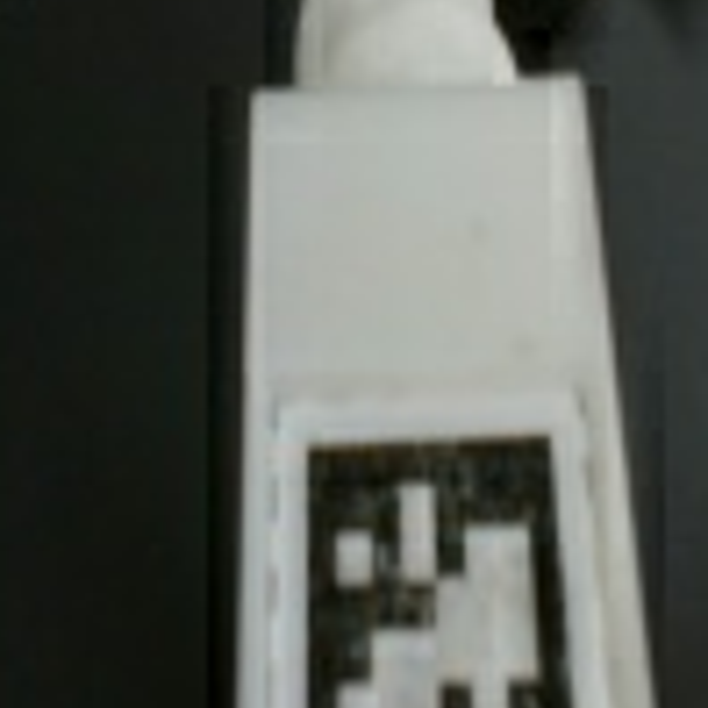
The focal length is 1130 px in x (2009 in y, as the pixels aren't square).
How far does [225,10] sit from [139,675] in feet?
0.209

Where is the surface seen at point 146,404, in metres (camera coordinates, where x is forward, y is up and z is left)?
(0.180, -0.005, 0.033)

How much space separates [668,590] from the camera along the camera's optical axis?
0.592ft

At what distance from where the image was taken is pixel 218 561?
6.96 inches

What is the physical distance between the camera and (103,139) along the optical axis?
0.186 metres

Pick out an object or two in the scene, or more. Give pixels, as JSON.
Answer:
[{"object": "white tagged leg", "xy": [439, 561]}]

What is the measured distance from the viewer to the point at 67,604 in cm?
17.4

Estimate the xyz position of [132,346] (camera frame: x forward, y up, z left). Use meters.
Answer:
(0.181, 0.001, 0.035)

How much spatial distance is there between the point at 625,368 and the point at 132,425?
3.17 inches

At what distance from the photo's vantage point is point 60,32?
0.619 ft

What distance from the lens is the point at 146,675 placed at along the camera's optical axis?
17.3cm

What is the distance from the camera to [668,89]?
0.637 feet

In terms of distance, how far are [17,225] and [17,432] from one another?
1.9 cm

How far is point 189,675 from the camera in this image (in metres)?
0.174
